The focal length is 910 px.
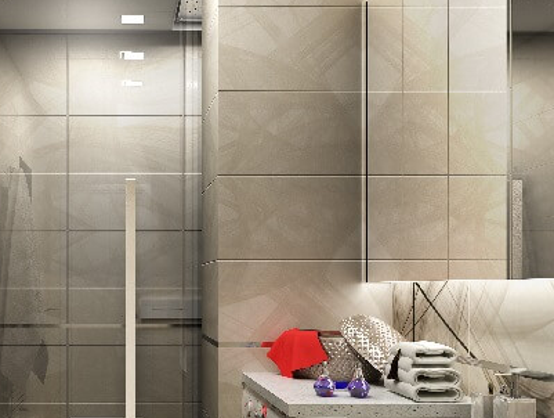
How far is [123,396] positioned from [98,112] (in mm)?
1305

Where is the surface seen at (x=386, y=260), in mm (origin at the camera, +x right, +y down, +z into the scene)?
(379, 180, 3152)

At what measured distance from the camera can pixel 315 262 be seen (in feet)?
11.4

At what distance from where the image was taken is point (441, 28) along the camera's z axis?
260 cm

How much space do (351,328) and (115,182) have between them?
1.64 m

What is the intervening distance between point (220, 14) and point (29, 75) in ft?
3.88

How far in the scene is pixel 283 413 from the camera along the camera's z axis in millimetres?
2561

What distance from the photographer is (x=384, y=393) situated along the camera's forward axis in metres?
2.68

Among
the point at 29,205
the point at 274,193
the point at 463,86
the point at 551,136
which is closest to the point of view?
the point at 551,136

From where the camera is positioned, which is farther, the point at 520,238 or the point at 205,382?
the point at 205,382

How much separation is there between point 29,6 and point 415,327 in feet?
7.80

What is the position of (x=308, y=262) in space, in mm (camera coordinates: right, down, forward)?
(122, 204, 3479)

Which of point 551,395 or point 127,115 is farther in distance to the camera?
point 127,115

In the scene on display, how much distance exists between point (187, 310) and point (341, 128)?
1.24 meters

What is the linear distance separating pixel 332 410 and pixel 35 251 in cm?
216

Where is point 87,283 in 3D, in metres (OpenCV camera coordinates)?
(-0.86, 0.34, 4.20)

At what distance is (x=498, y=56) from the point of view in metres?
2.22

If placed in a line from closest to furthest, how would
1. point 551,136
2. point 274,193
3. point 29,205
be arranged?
point 551,136 → point 274,193 → point 29,205

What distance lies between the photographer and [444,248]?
261cm

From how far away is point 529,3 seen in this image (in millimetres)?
2027

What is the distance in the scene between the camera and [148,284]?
4216 mm

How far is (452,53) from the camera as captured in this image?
99.2 inches

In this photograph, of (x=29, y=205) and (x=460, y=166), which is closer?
(x=460, y=166)
